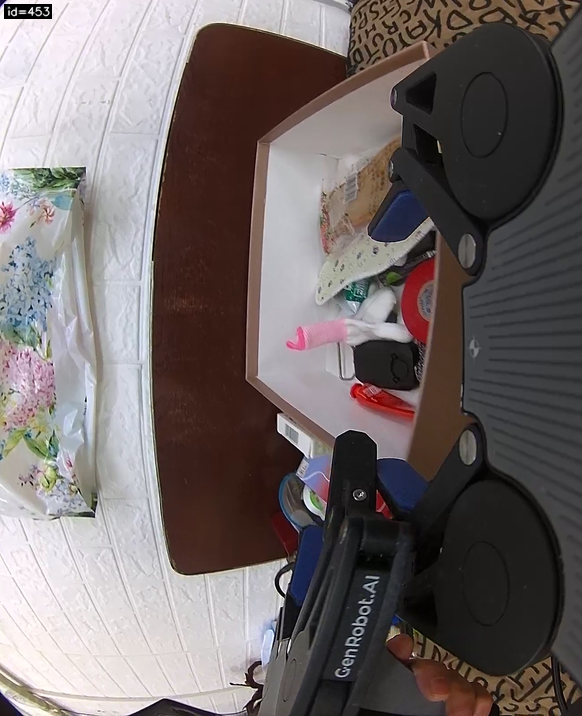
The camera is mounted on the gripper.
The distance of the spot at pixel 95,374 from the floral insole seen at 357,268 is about 12.6 in.
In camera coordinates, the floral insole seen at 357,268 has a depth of 12.8 in.
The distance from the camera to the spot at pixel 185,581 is 18.5 in.
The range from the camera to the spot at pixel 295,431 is 12.1 in.
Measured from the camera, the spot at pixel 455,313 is 6.8 in away.
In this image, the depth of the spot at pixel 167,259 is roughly 13.9 in.
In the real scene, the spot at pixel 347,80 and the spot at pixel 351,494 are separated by 11.0 in, point to point.
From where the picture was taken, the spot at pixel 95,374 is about 13.7 in away.
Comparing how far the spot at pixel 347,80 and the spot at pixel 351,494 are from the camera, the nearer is the spot at pixel 351,494.
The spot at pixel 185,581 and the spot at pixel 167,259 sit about 21.0 in from each other.
